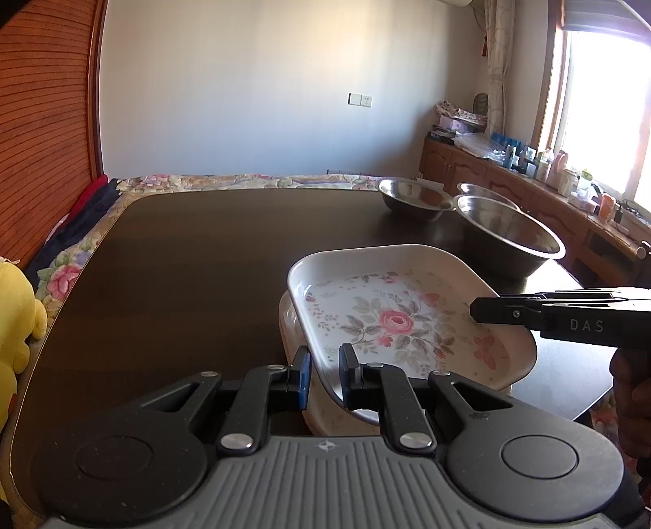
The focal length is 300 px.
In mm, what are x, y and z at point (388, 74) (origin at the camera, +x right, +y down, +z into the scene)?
(430, -1507, 1788)

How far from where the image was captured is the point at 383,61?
5.645 feet

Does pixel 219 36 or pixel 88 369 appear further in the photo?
pixel 219 36

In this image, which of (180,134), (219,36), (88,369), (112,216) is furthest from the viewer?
(180,134)

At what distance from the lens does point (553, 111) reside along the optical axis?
4.389 feet

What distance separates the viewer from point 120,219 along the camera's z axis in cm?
35.3

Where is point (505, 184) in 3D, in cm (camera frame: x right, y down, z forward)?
(99.6, -55.8, 144.3)

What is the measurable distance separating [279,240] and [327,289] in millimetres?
148

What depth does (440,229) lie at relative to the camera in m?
0.434

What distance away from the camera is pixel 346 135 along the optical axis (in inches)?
79.45

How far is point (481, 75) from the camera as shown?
181.1 cm

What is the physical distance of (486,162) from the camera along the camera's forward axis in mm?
1557

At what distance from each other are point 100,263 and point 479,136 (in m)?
2.221

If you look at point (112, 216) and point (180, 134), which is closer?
point (112, 216)

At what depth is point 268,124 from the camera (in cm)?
184.7

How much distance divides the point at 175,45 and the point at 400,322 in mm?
2207

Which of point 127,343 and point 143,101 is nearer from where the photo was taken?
point 127,343

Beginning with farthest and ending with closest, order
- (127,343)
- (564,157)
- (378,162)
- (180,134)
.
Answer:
(378,162), (180,134), (564,157), (127,343)

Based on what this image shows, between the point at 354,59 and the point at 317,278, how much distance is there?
2.141m

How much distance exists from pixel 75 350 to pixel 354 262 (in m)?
0.238

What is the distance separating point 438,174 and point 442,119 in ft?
1.456

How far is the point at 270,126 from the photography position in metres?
1.861

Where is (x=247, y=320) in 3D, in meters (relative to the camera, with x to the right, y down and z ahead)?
(-0.064, 0.029, 0.234)
